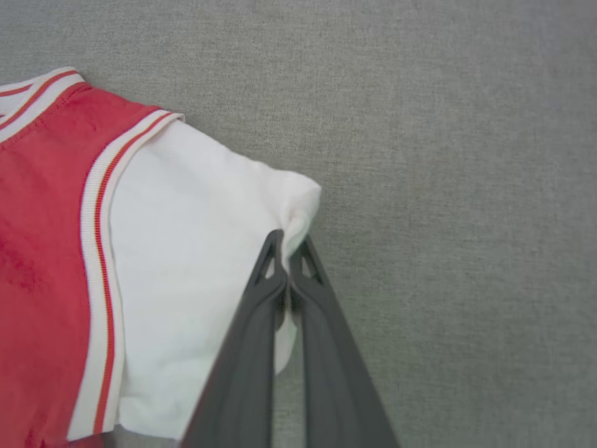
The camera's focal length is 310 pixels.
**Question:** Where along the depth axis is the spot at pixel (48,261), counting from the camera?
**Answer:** 145 mm

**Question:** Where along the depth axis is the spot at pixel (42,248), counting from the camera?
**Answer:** 146 mm

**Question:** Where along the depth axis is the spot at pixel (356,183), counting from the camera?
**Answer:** 162 mm

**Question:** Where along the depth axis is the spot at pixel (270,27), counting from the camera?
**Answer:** 184 mm

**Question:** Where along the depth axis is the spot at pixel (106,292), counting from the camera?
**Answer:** 139 mm

